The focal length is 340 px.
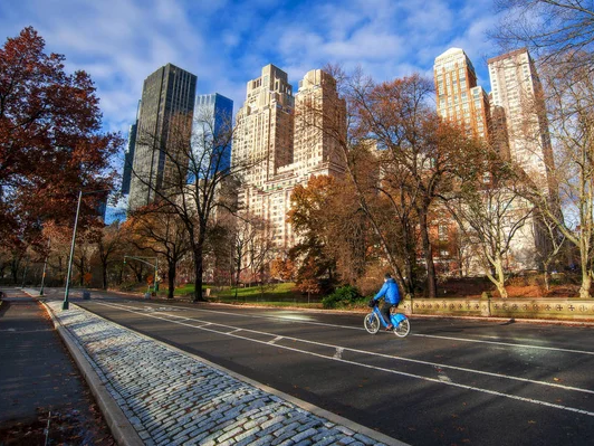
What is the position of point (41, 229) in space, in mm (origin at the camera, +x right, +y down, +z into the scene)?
(-12601, 328, 16229)

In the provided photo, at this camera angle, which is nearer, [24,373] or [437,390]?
[437,390]

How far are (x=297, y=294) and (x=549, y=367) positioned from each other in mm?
38297

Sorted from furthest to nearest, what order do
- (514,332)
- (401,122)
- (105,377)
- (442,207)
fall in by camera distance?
1. (442,207)
2. (401,122)
3. (514,332)
4. (105,377)

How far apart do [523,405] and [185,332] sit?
34.4 feet

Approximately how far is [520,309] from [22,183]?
24325 mm

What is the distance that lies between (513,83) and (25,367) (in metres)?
16.9

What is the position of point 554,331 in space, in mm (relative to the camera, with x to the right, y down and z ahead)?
(8760, 3691, 11753)

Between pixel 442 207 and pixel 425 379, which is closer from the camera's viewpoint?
pixel 425 379

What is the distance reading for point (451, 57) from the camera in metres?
35.4

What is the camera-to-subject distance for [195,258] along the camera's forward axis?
34.9m

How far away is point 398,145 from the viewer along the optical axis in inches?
881

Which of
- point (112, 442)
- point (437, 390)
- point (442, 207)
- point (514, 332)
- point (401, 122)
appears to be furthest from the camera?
point (442, 207)

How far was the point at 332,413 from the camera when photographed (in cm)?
428

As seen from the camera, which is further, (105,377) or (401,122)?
(401,122)

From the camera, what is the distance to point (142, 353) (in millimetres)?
8014

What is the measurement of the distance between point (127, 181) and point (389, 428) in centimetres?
3700

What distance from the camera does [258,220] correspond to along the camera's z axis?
5570 centimetres

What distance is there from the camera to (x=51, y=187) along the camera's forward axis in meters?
14.2

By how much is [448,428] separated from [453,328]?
996cm

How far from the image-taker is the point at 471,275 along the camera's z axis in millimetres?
53524

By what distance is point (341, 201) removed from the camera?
85.3 feet

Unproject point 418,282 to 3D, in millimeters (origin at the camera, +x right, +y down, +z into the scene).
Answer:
(10466, 5124, 29510)
